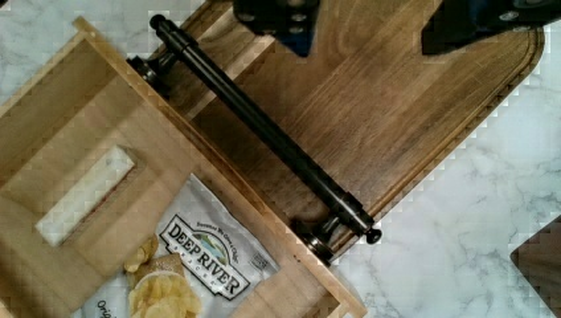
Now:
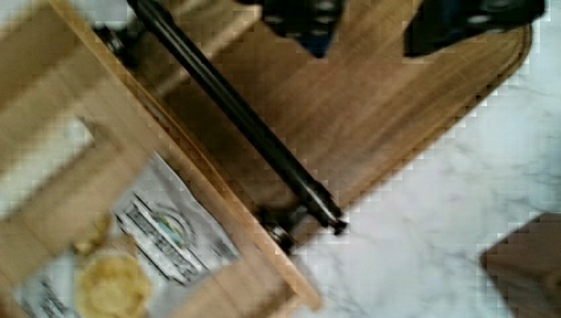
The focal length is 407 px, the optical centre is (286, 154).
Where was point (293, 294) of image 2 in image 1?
[335, 305]
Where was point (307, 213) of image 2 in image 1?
[340, 224]
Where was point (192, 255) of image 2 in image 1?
[234, 269]
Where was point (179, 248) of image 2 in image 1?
[221, 264]
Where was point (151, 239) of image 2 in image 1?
[195, 256]
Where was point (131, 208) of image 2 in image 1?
[174, 228]
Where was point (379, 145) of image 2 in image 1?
[403, 152]
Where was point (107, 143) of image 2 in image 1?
[146, 167]
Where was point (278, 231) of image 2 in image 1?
[315, 242]
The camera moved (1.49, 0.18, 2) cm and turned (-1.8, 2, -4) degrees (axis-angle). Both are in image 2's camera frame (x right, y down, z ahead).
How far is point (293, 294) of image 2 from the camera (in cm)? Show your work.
In image 1: (335, 305)
Lens distortion: small
Corrected for the turn = (335, 305) rotated by (1.8, -2, 4) degrees = (310, 293)
Disparity in x = 310 - 293 = 17 px
Pixels from centre = 310 - 286 = 24 px
Depth = (focal length × move right - pixels from centre × move ahead) / disparity = (407 × 1.49 - 24 × 2) / 17 = (606.43 - 48) / 17 = 558.43 / 17 = 32.8 cm
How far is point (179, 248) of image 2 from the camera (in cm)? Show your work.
In image 1: (221, 264)
Lens distortion: small
Corrected for the turn = (221, 264) rotated by (1.8, -2, 4) degrees = (200, 246)
Disparity in x = 200 - 179 = 21 px
Pixels from centre = 200 - 286 = -86 px
Depth = (focal length × move right - pixels from centre × move ahead) / disparity = (407 × 1.49 - (-86) × 2) / 21 = (606.43 - (-172)) / 21 = 778.43 / 21 = 37.1 cm
